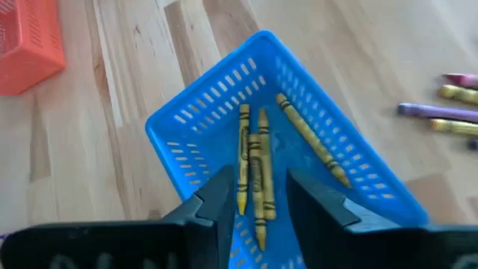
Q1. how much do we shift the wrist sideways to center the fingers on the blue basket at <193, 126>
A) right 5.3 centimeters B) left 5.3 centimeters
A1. B) left 5.3 centimeters

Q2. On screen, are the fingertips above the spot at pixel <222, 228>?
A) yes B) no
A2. A) yes

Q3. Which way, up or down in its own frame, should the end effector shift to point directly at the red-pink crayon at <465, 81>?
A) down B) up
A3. B) up

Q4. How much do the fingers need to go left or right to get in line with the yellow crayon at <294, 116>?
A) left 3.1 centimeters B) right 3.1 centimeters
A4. B) right 3.1 centimeters

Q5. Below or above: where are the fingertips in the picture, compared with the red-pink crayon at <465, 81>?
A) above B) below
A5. B) below

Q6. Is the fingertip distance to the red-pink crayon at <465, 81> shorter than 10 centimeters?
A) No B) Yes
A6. A) No

